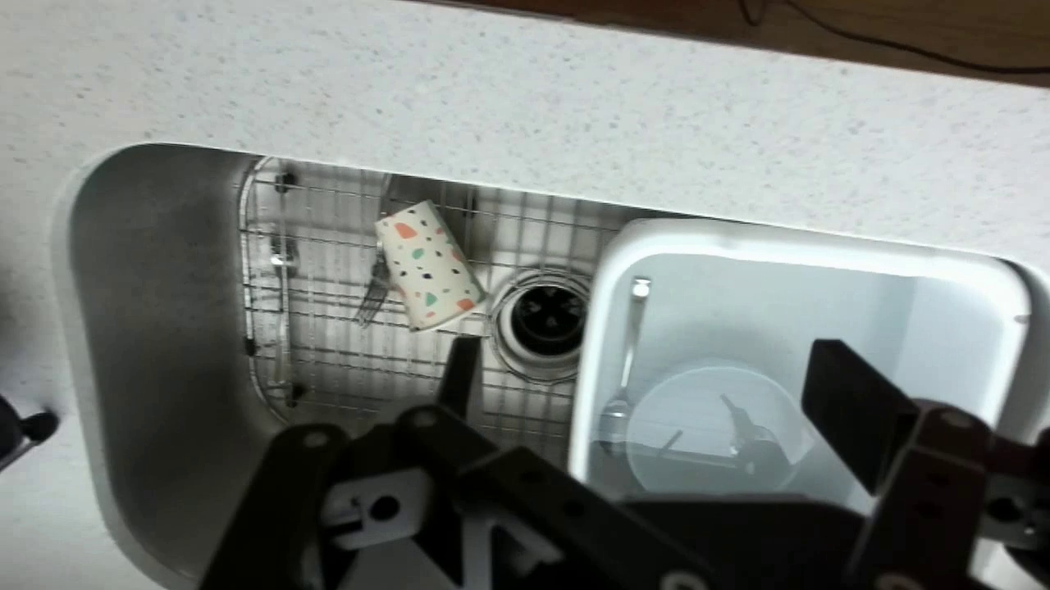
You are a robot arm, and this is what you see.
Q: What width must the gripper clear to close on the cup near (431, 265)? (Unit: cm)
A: ~7.2 cm
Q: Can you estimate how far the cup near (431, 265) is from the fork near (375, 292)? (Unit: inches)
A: ~4.8 in
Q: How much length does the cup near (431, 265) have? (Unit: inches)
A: ~4.4 in
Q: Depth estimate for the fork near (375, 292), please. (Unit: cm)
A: ~64.6 cm
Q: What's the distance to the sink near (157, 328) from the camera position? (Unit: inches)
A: ~21.3 in
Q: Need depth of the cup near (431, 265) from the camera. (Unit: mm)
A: ~553 mm
